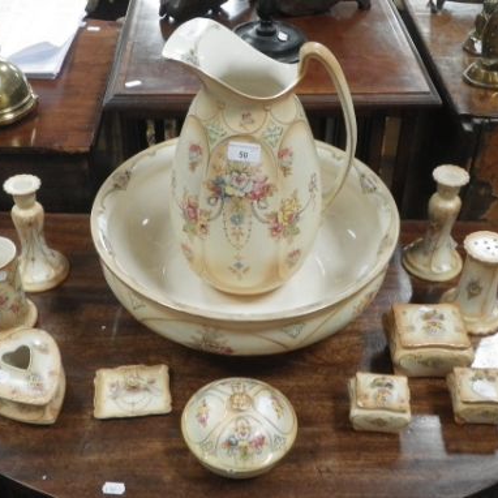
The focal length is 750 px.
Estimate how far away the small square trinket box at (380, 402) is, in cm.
61.9
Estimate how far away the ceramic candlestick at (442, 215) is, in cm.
77.3
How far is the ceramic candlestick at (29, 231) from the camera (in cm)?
76.0
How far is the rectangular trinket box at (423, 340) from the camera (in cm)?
66.9
